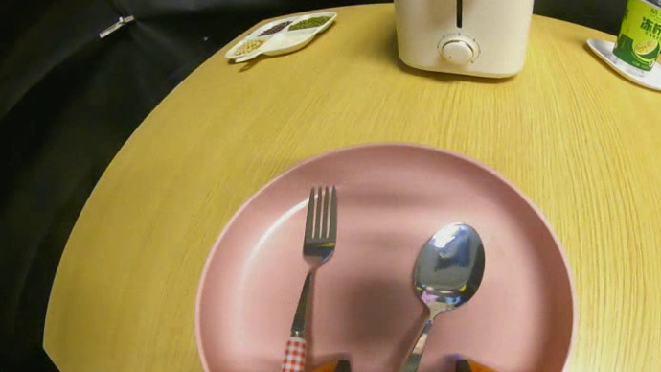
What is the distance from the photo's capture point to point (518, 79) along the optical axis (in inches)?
10.65

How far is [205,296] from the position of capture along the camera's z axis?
0.547 feet

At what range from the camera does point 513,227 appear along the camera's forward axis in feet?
0.502

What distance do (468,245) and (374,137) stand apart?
0.432ft

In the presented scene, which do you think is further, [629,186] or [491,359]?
[629,186]

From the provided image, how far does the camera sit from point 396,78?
1.015ft

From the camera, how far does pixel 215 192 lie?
0.848 ft

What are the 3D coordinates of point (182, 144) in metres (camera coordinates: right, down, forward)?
(-0.169, -0.061, 0.328)

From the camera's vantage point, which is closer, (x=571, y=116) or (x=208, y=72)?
(x=571, y=116)

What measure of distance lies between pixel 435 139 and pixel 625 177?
6.33 inches

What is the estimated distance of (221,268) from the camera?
18.4 cm

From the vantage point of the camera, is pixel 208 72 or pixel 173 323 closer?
pixel 173 323

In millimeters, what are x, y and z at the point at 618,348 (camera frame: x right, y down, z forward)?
(163, 101, 99)

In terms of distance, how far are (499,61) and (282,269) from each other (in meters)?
0.276

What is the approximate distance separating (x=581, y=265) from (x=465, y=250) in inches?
3.13

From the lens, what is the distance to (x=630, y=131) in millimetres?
193

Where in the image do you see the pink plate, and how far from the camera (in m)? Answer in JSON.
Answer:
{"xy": [512, 216], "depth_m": 0.155}

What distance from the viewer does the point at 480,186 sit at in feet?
0.569
